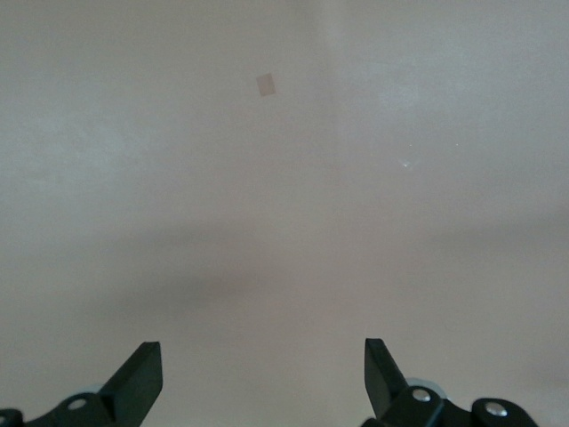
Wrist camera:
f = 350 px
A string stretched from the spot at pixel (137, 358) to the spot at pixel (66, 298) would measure 22.1 inches.
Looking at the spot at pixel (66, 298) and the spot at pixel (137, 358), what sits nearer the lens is the spot at pixel (137, 358).
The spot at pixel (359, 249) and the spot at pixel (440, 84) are 11.0 inches apart.
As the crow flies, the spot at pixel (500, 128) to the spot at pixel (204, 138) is 18.0 inches.
